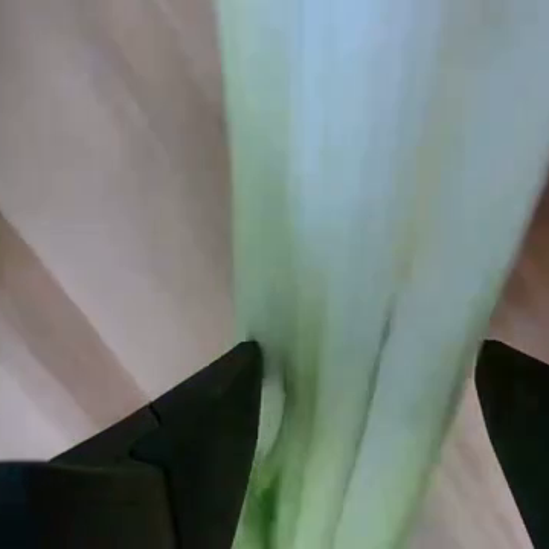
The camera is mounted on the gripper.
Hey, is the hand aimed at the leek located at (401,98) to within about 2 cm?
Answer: No.
